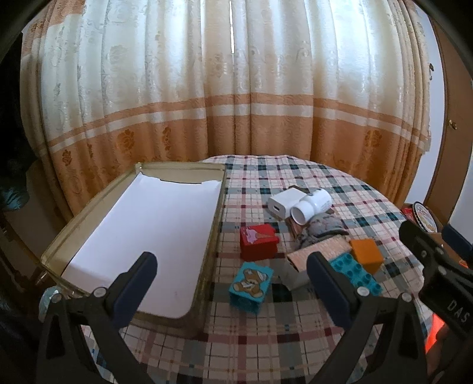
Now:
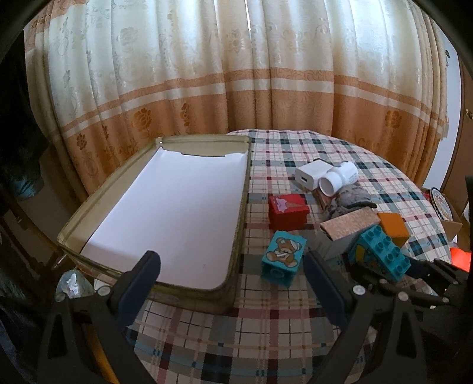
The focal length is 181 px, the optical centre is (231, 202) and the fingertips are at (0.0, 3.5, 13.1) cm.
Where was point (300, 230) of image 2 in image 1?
[270, 259]
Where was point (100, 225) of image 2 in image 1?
[81, 249]
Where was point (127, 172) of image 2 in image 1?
[107, 197]
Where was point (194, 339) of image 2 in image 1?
[167, 360]
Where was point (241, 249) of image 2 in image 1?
[212, 277]
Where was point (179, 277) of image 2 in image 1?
[151, 304]
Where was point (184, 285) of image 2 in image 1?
[154, 312]
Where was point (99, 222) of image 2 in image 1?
[79, 246]
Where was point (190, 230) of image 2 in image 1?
[163, 258]
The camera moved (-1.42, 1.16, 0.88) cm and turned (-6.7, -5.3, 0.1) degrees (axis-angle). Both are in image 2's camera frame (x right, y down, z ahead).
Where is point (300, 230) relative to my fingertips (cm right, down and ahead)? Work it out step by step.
In image 1: (270, 259)
Lens distortion: too large to triangulate
Depth ≈ 20.2 cm
Right of the camera ≈ 8.2 cm
Down from the camera ≈ 3.4 cm
From the fingertips = (right, down, depth) − fingertips = (8.2, 3.4, 20.2) − (0.0, 3.5, 13.1) = (8.2, -0.1, 7.1) cm
If I closed now, would that point be between the fingertips? no
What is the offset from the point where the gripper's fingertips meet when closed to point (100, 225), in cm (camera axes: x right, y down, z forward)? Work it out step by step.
In image 1: (81, 249)
Lens distortion: too large to triangulate
Depth ≈ 20.0 cm
Right of the camera ≈ -17.9 cm
Down from the camera ≈ 3.2 cm
From the fingertips = (right, down, depth) − fingertips = (-17.9, 3.2, 20.0) − (0.0, 3.5, 13.1) = (-17.9, -0.3, 6.9) cm
If I closed now, would that point be between the fingertips? no
